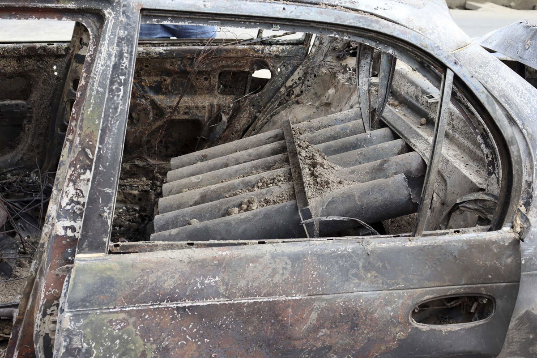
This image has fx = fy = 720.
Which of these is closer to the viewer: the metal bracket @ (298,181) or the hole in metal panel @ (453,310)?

hole in metal panel

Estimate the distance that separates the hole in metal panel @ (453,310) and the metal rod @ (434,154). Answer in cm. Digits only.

33.4

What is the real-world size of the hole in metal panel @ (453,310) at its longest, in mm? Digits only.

174

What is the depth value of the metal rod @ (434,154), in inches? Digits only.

58.4

